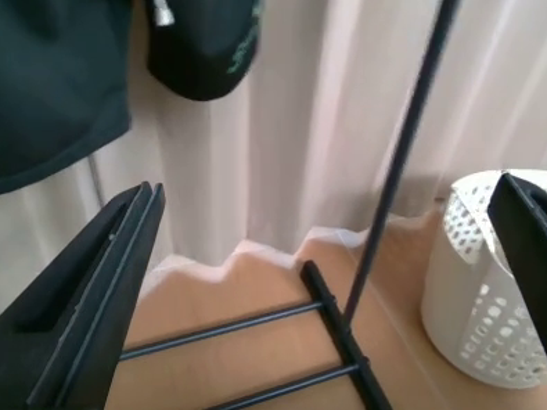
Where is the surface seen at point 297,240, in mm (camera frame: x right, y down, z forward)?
(58, 87, 1116)

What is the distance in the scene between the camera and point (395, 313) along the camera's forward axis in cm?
105.4

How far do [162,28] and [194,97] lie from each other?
12.5 centimetres

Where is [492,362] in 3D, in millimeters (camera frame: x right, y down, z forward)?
(428, 308, 859)

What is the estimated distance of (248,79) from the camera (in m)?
0.833

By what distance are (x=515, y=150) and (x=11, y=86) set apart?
126.0cm

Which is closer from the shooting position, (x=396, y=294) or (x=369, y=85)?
(x=369, y=85)

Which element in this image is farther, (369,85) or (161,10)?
(369,85)

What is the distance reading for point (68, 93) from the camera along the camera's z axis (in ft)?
1.182

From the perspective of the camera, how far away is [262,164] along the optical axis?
3.190 feet

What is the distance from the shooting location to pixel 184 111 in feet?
2.592

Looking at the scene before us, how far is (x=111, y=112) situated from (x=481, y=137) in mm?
986

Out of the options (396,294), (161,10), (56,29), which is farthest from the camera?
(396,294)

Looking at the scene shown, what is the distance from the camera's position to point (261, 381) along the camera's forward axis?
2.970 ft

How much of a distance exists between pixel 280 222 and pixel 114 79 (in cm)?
69.8

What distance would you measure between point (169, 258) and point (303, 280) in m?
0.325

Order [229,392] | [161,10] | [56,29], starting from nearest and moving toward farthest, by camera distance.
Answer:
[56,29]
[161,10]
[229,392]

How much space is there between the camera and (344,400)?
0.886 m

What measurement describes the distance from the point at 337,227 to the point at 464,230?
455 millimetres

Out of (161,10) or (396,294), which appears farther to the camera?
(396,294)

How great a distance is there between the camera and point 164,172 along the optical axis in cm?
89.6

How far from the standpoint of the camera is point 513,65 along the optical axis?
98.3 cm

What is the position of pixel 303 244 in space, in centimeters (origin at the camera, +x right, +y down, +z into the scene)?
(8.1, 10.5, 120.2)
